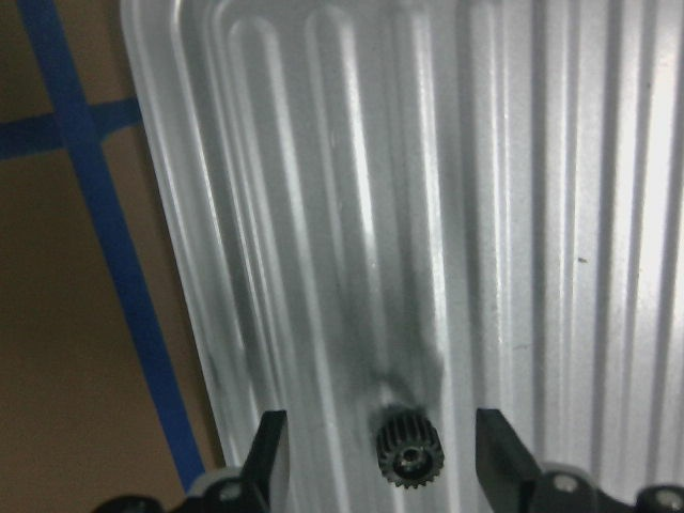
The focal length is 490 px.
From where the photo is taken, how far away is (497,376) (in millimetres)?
163

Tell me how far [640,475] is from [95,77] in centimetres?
21.9

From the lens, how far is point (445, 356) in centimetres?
16.0

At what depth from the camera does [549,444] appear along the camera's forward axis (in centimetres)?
17.1

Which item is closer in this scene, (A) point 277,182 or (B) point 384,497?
(A) point 277,182

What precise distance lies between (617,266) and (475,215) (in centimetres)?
4.8

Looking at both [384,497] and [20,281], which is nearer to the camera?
[20,281]

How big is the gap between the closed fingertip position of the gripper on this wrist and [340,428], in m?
0.016

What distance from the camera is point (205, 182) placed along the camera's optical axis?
5.55 inches

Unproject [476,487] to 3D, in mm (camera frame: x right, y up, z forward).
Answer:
(46, -84, 176)

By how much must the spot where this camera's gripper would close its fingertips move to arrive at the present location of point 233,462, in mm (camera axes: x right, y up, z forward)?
(-51, -13, 12)

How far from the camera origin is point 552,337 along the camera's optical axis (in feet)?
0.519

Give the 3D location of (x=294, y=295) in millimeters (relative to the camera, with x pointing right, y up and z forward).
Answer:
(-17, -13, 153)

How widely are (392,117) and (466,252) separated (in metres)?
0.046

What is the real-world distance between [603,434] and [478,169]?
0.104 m

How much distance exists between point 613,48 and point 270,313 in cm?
12.3

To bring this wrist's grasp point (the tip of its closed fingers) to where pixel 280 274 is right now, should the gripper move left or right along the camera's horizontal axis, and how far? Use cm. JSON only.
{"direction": "left", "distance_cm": 3.2}

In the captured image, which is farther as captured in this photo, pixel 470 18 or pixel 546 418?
pixel 546 418

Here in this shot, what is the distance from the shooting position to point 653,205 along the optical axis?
0.145m

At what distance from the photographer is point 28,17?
5.06 inches

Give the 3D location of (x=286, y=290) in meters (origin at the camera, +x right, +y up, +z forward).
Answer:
(-0.019, -0.011, 0.152)

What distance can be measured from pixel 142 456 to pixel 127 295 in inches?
2.39

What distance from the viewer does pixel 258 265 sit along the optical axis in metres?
0.150

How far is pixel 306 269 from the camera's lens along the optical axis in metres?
0.150

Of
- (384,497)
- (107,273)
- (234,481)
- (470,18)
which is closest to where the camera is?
(234,481)

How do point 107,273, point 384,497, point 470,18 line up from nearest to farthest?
point 470,18, point 107,273, point 384,497

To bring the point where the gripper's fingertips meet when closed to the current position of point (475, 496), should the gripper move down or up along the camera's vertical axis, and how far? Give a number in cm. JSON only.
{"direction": "down", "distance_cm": 2.8}
